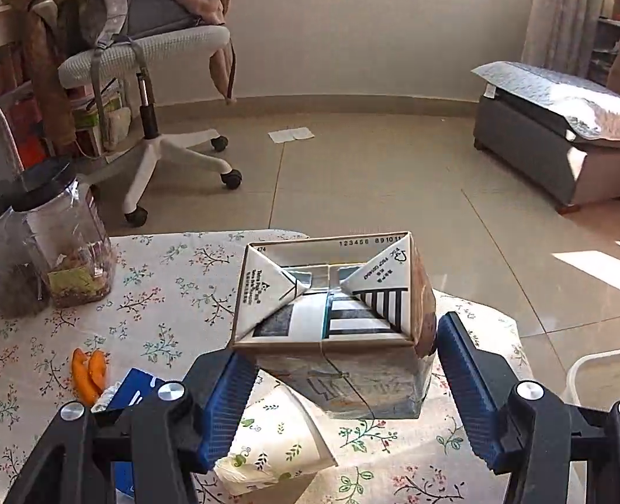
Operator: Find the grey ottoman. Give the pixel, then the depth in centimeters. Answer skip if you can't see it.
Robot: (x=568, y=131), 82 cm
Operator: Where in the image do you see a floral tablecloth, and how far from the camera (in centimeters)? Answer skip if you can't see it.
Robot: (x=172, y=312), 38 cm
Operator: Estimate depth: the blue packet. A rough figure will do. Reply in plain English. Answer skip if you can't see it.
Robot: The blue packet sits about 26 cm away.
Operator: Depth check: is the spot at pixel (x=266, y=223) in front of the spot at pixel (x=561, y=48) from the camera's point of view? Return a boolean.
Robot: True
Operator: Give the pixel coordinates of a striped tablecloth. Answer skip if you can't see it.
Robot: skip
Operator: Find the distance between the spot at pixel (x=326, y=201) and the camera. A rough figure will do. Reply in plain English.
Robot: About 104 cm.
